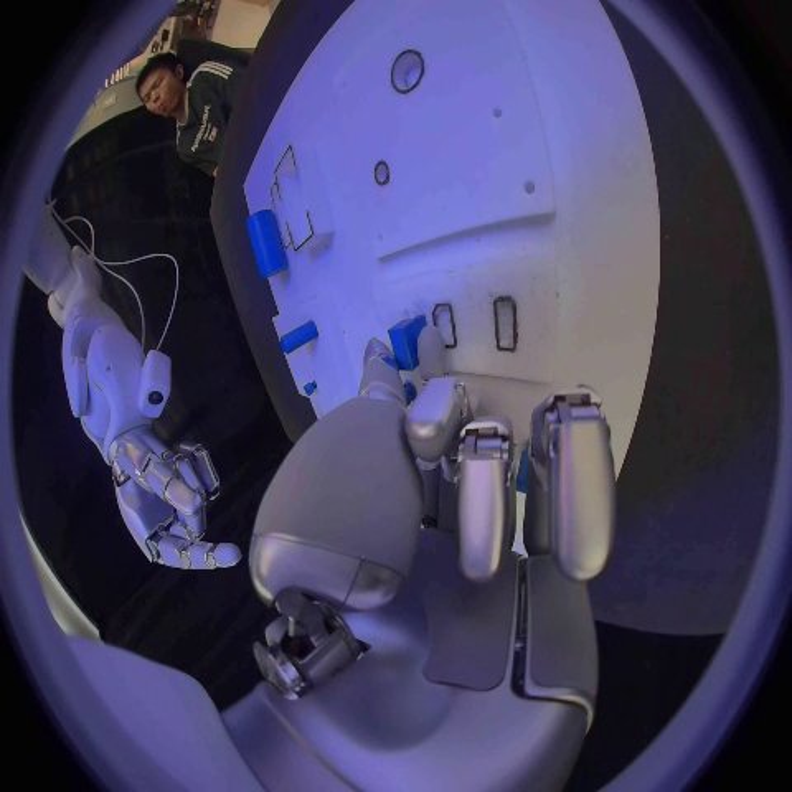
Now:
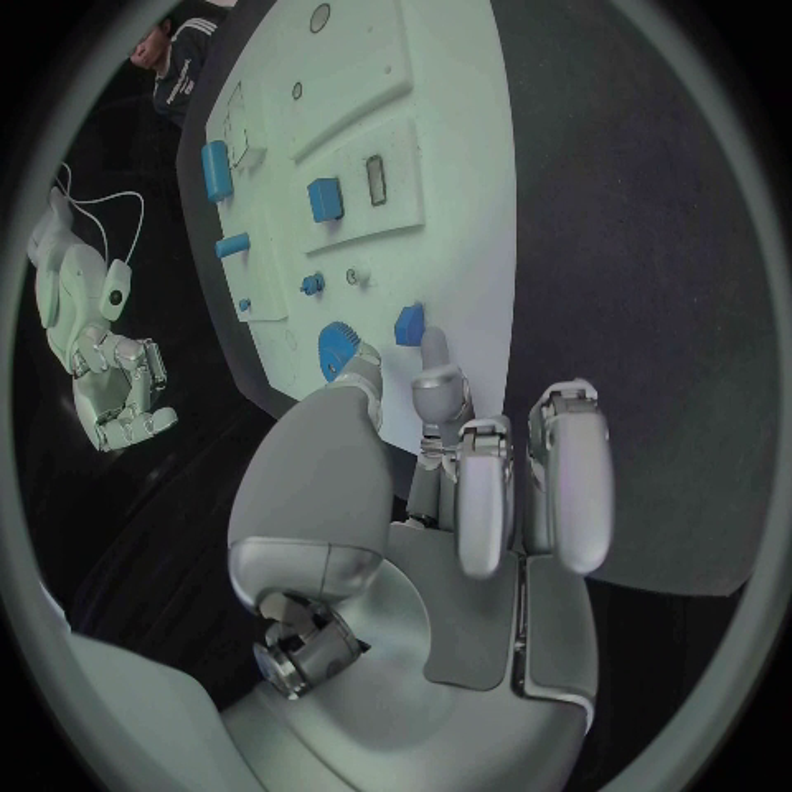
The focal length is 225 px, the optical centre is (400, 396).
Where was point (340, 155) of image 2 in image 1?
[455, 280]
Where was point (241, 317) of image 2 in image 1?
[304, 394]
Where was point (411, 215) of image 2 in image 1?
[545, 373]
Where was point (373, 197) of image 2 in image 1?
[500, 341]
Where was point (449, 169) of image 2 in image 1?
[589, 331]
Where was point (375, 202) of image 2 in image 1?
[501, 346]
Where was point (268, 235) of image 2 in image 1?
[341, 329]
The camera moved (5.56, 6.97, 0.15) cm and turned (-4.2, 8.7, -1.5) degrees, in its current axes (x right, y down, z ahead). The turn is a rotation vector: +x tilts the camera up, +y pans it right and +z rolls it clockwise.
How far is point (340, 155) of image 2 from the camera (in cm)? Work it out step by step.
Same point in image 1: (455, 280)
Lens distortion: too large to triangulate
Depth by eye ≈ 11.6 cm
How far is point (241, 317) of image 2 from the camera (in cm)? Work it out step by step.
Same point in image 1: (304, 394)
Lens distortion: too large to triangulate
Depth by eye ≈ 29.0 cm
